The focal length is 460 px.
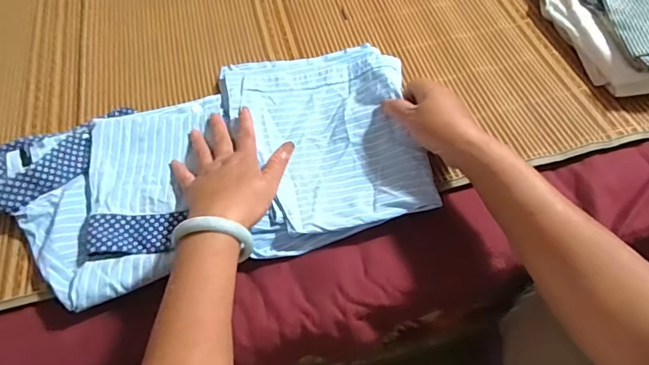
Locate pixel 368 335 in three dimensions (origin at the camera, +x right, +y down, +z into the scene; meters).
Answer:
(0.045, 0.157, 0.496)

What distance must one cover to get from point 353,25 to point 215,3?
217mm

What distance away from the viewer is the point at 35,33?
0.648 meters

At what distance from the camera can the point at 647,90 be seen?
540 mm

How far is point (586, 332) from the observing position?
15.05 inches

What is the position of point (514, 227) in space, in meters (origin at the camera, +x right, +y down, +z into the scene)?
(0.169, 0.039, 0.423)

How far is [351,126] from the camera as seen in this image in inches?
21.31

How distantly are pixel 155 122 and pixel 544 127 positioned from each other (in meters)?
0.471

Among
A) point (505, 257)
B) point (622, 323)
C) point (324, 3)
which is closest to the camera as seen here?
point (622, 323)

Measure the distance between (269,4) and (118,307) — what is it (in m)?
0.462

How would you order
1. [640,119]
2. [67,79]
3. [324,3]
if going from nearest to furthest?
[640,119], [67,79], [324,3]

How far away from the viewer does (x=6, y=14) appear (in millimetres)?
658

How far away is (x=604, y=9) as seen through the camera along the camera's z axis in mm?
577

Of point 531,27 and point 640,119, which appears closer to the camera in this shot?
point 640,119

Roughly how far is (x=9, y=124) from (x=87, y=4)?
229 mm

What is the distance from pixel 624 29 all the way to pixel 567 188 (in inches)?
8.59

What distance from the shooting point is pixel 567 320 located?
15.78 inches

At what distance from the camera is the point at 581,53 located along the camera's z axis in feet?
1.933

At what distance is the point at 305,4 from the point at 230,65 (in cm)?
15.9

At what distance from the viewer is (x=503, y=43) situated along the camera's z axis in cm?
63.6

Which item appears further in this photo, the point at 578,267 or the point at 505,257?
the point at 505,257

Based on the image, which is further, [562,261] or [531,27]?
[531,27]

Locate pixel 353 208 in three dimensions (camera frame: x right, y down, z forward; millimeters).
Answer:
(30, 26, 489)
